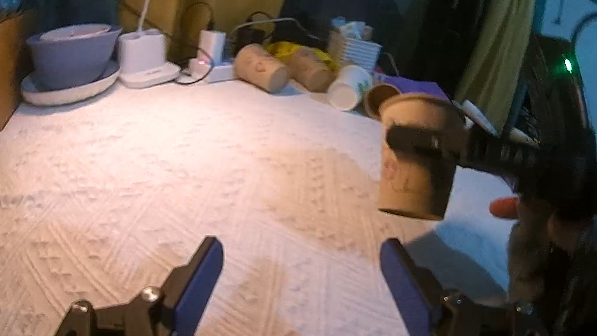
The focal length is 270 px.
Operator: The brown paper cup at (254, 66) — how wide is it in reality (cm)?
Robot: ~5.7 cm
